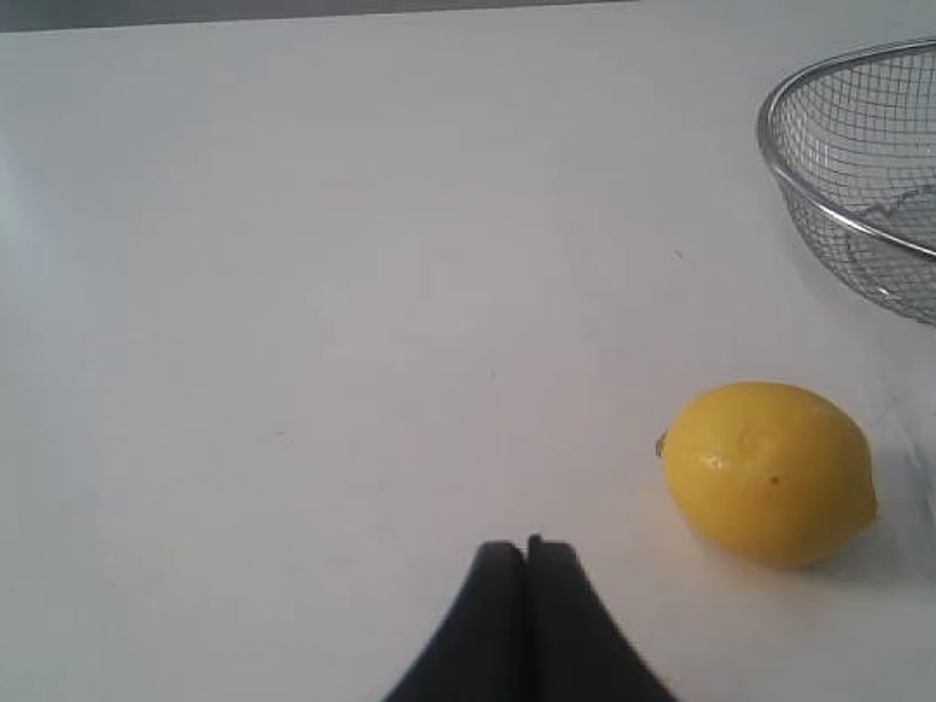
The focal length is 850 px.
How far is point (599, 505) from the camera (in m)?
0.29
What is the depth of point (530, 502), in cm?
28.9
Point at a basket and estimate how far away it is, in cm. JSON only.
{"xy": [917, 156], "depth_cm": 44.0}
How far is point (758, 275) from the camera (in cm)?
39.3
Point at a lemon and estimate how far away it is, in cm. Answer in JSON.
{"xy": [767, 465], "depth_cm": 23.7}
